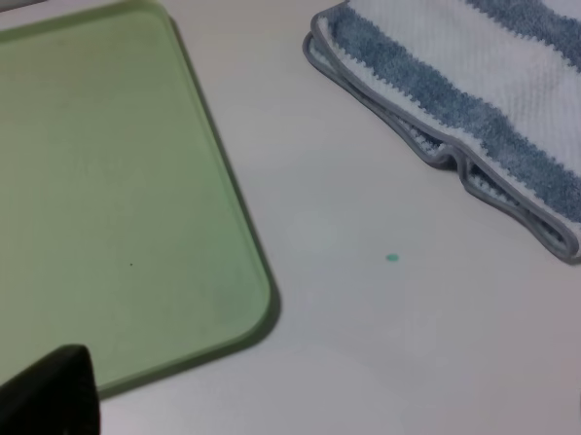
The horizontal offset in the image from the tool tip to the tray at pixel <108, 196> is 15.9 cm left.
The horizontal offset in the image from the tool tip to the towel at pixel <486, 108> is 12.7 cm right.
The approach-axis offset between the TCP and the towel at pixel <486, 108> is 34.9 cm.
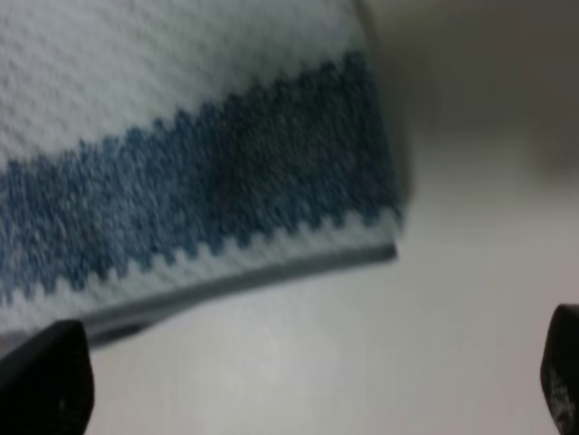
The horizontal offset in the image from the tool tip to the hem at pixel <253, 275> is 1.7 cm left.
The approach-axis offset between the TCP and the hem at pixel <253, 275> is 6.1 cm.
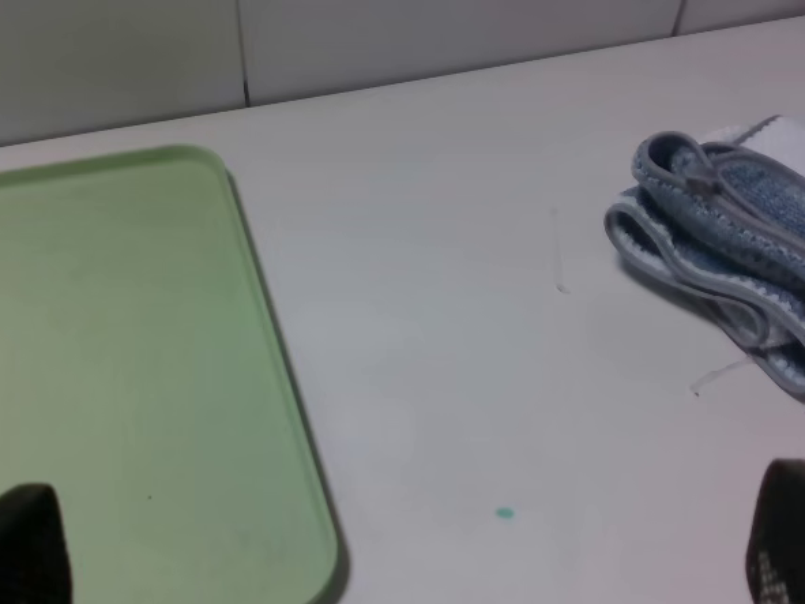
The horizontal offset in the image from the tool tip to the tray at pixel <98, 383> is 16.2 cm left.
The approach-axis offset between the TCP and the towel at pixel <723, 261> is 37.7 cm.
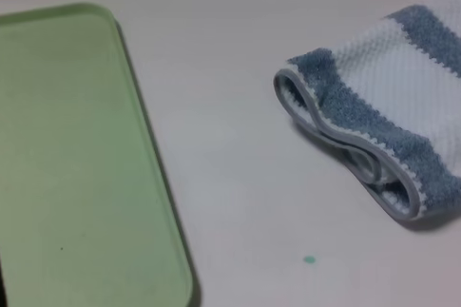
The horizontal offset in the image from the tool tip to the tray at pixel <24, 168> is 16.2 cm left.
The approach-axis offset between the TCP and the towel at pixel <414, 120> is 34.5 cm.
